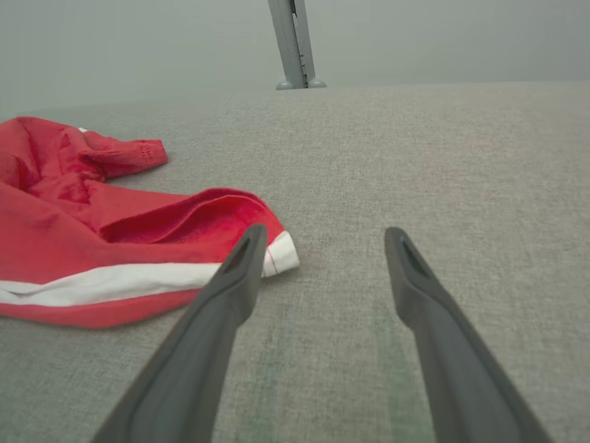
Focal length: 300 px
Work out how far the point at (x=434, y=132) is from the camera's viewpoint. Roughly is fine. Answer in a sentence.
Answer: Along the camera's viewing axis, the point at (x=434, y=132) is 22 cm out.
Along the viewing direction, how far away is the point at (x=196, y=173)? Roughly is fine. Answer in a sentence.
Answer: The picture puts the point at (x=196, y=173) at a depth of 24 cm.
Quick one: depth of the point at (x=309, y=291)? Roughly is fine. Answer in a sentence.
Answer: In this image, the depth of the point at (x=309, y=291) is roughly 15 cm.
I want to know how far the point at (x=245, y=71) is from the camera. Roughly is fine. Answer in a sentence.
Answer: Looking through the camera, the point at (x=245, y=71) is about 64 cm away.
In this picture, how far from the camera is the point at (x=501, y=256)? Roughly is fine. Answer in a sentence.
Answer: The range from the camera to the point at (x=501, y=256) is 14 cm.
